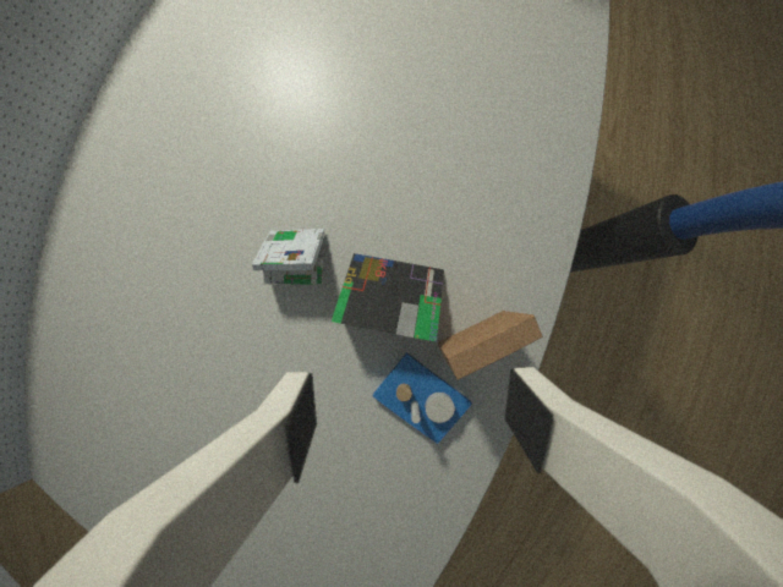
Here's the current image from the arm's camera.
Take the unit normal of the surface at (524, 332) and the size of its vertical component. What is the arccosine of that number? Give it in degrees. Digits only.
0
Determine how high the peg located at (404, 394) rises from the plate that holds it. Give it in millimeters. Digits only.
16
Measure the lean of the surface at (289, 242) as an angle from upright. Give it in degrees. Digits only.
42
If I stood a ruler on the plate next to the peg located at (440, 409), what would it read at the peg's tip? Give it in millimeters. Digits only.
15
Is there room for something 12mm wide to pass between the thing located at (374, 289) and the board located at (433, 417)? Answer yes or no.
Yes
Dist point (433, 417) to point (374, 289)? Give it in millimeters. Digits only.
163
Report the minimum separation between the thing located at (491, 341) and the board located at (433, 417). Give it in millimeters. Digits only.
21
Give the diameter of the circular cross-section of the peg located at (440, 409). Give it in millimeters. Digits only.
33
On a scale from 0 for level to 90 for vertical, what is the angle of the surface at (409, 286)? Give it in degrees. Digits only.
37
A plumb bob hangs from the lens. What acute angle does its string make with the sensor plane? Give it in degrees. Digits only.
87
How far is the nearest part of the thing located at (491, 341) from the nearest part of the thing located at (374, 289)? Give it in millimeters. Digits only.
10
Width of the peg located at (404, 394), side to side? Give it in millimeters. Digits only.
17
